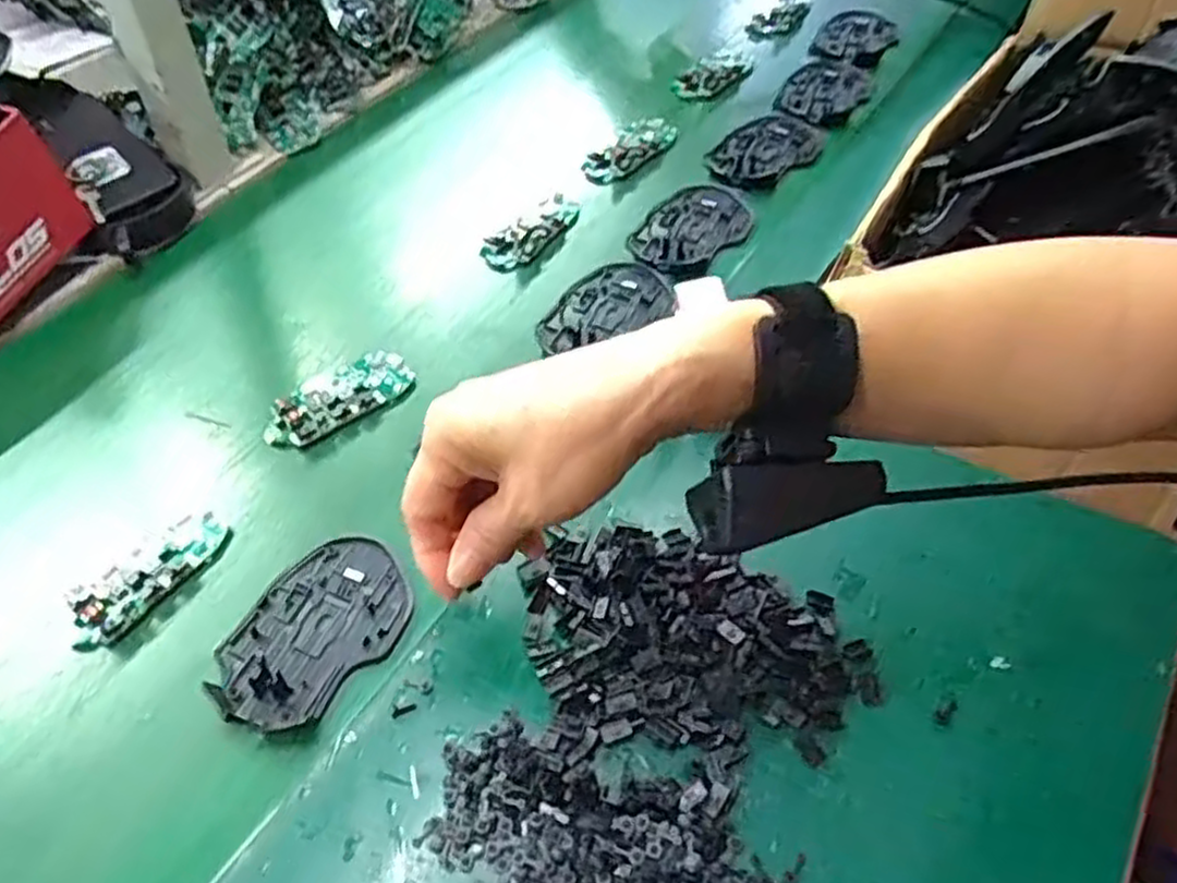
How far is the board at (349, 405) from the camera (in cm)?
52.1
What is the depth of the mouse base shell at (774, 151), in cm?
70.3
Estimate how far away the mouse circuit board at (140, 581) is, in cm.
43.9
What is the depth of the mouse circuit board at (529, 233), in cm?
63.4
